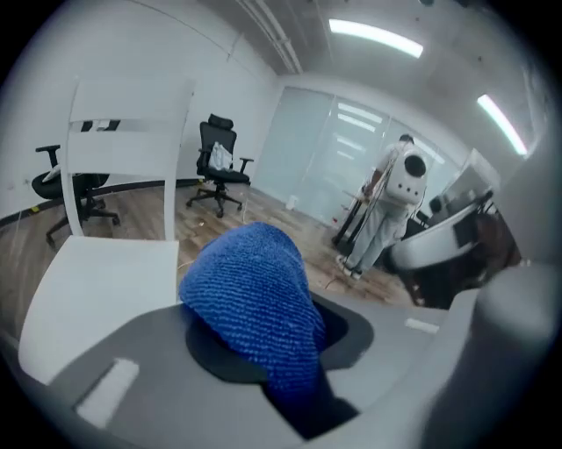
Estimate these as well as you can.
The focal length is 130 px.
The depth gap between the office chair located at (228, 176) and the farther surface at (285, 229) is 36 cm.
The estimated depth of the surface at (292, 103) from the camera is 224 cm.
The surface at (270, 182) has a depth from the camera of 284 cm.
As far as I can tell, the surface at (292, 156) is 252 cm from the camera.
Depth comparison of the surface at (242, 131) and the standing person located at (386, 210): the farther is the surface at (242, 131).
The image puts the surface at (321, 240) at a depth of 181 cm.
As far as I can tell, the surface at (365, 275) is 137 cm from the camera.
